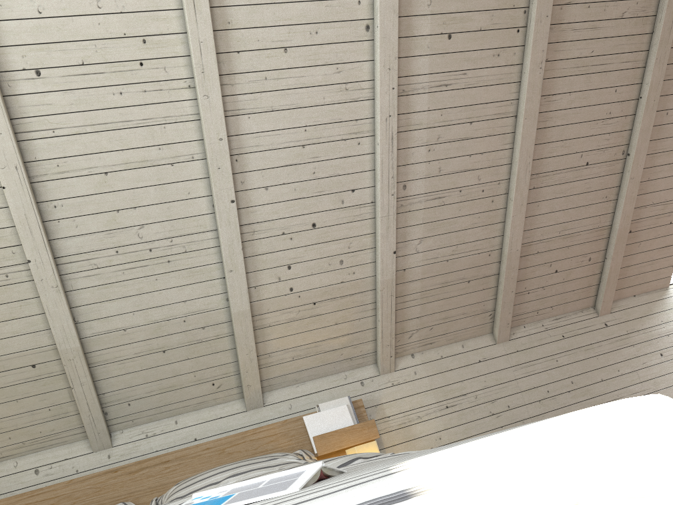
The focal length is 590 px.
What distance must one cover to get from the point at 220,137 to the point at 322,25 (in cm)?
47

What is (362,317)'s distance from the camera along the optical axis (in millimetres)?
2435

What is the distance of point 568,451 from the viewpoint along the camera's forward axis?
56cm

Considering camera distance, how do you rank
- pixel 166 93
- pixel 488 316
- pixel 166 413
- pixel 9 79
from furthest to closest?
pixel 488 316, pixel 166 413, pixel 166 93, pixel 9 79

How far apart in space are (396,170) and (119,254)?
101cm

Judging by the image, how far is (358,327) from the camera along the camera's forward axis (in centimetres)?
245

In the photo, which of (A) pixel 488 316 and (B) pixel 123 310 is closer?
(B) pixel 123 310

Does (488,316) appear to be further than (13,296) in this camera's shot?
Yes

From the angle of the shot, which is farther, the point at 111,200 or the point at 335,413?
the point at 335,413

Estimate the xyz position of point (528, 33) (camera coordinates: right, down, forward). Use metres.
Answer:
(0.69, -0.78, 2.22)

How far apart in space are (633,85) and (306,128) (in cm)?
141

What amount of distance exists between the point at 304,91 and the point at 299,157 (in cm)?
22

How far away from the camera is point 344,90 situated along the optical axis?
2060 mm

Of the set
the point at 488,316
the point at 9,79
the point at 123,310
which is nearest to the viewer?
the point at 9,79

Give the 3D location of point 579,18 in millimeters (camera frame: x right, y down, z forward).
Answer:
(895, -854, 2295)

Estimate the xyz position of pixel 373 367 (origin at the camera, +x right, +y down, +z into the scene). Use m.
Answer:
(0.16, 0.51, 2.55)

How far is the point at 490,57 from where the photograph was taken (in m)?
2.22

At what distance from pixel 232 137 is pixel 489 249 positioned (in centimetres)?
121

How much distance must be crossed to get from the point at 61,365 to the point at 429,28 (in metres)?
1.72

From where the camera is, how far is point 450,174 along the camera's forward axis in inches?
92.0

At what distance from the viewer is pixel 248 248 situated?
2.14 metres

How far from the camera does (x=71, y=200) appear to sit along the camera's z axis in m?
1.86

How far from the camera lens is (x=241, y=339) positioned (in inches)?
87.2
